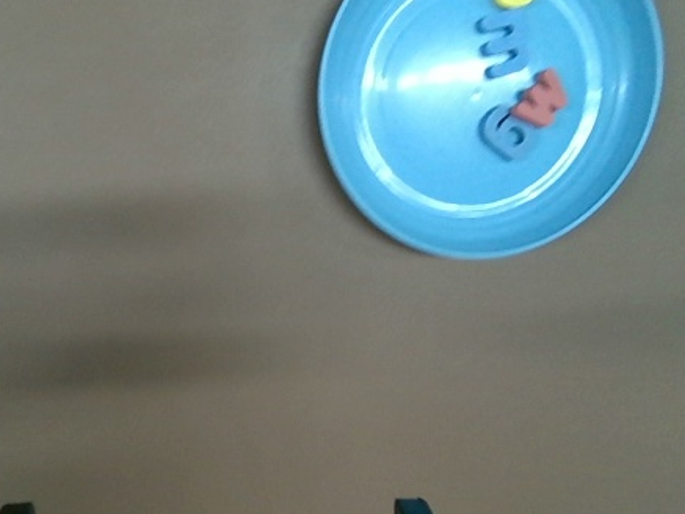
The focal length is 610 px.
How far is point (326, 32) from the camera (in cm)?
36.4
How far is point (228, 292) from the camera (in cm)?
40.3
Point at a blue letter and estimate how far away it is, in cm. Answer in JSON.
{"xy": [505, 138], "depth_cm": 37.0}
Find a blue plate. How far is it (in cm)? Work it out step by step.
Pixel: (367, 144)
Edges: (317, 84), (662, 84)
Size in the image = 662 - 317 = 345 px
True size ≈ 19.9 cm
Depth = focal length · true size / size in the image = 610 · 19.9 / 345 = 35.2 cm
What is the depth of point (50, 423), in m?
0.425
